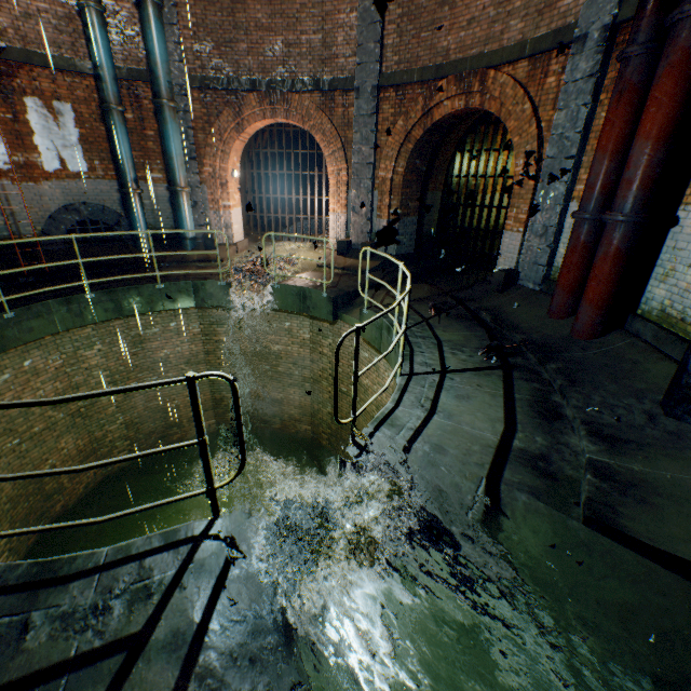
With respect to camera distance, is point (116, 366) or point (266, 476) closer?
point (116, 366)

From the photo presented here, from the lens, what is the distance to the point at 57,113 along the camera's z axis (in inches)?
347

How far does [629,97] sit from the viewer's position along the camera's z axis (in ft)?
15.5

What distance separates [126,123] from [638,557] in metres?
12.9

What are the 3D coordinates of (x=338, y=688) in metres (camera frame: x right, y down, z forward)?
(-0.04, 1.93, 1.95)

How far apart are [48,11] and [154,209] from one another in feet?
15.1

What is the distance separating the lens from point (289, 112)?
10.2 metres

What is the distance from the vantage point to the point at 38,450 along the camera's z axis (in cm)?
759

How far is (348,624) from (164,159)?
1219 cm

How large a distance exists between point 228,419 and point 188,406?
1289mm

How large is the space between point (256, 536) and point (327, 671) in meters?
0.94

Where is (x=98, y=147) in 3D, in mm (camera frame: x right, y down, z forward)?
(-6795, -5457, 9516)

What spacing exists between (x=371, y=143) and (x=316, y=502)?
11.5m

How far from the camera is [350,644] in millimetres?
2162

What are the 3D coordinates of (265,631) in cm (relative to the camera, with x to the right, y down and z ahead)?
(-48, 169, 205)

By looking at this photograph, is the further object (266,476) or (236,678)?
(266,476)

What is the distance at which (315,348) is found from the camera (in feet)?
31.0

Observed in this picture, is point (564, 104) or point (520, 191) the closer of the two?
point (564, 104)

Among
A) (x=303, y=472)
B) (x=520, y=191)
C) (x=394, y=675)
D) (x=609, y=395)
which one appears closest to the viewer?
(x=394, y=675)

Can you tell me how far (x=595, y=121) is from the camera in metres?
5.84

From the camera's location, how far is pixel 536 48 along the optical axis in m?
6.54

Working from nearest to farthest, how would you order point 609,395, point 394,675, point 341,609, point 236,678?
point 236,678
point 394,675
point 341,609
point 609,395

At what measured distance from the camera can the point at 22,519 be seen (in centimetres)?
734
